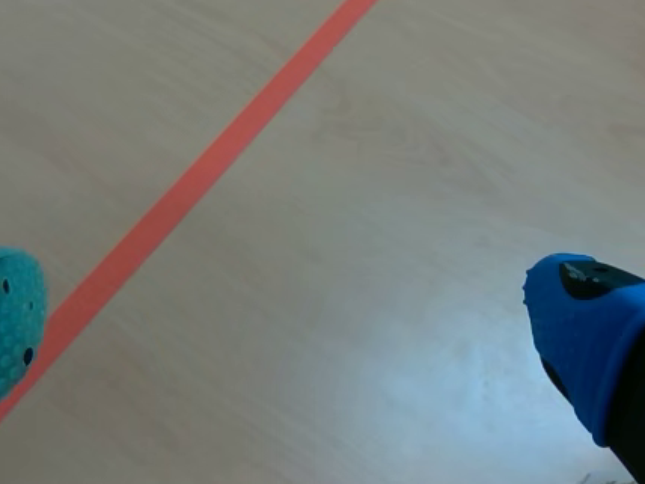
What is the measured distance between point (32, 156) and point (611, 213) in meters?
0.387

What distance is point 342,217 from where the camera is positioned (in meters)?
0.381

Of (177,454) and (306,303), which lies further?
(306,303)

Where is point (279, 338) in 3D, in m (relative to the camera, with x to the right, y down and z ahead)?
(-0.024, 0.055, 0.338)

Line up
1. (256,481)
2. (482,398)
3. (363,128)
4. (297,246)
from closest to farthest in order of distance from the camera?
(256,481)
(482,398)
(297,246)
(363,128)

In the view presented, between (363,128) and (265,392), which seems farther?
(363,128)

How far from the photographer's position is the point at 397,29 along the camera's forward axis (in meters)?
0.468

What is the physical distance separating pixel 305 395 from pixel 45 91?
27.4 cm

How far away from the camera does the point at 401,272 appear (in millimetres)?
365

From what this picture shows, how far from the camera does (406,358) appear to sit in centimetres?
33.9

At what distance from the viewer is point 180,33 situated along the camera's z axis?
447 mm

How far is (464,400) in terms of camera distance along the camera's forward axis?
1.082 ft

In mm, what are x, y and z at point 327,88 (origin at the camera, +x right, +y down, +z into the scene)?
(4, -112, 433)

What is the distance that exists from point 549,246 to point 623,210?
67mm

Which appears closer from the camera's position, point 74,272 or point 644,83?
point 74,272

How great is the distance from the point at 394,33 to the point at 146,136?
8.19 inches

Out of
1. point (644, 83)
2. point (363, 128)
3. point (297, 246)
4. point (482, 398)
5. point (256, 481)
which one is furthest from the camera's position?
point (644, 83)

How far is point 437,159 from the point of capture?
1.345ft

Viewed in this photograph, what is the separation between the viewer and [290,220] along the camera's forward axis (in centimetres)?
37.6

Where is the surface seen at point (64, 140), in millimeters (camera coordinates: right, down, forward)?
(-169, -66, 391)

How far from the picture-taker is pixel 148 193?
37.7 centimetres

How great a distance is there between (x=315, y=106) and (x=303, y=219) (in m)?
0.094

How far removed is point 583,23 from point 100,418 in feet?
1.549
